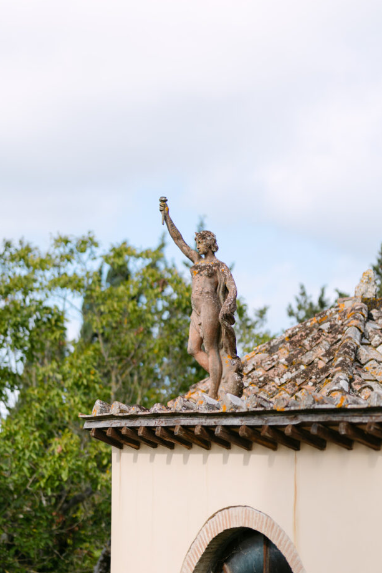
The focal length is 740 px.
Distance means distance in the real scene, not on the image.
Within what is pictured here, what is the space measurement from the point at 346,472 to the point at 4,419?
31.9 ft

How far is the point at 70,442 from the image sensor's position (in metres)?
13.8

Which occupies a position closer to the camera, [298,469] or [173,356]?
[298,469]

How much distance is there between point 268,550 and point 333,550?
1.15m

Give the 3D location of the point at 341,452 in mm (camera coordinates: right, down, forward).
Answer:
(1193, 1318, 5933)

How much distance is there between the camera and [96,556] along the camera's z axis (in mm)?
17599

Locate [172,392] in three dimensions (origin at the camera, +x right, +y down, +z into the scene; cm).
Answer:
(-44, 256, 1797)

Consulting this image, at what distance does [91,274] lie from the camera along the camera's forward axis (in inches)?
658

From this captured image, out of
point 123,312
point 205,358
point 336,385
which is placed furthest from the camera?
point 123,312

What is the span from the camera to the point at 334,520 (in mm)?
5936

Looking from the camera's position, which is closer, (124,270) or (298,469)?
(298,469)

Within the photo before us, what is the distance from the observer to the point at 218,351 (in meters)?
7.89

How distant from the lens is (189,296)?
17.4m

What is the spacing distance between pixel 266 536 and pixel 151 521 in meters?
1.90

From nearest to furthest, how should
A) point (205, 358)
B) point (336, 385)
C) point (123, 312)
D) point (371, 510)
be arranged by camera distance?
point (371, 510), point (336, 385), point (205, 358), point (123, 312)

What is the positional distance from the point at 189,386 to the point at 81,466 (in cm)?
497

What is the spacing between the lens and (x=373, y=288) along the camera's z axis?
9.12m

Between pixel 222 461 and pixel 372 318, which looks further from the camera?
pixel 372 318

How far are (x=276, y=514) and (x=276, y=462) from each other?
0.44 metres

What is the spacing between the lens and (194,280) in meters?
8.15

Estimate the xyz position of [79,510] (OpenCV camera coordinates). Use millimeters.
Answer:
(-2726, 5482, 18209)

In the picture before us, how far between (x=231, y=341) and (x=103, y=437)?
2.09 m

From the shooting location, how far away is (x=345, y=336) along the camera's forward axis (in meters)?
8.03
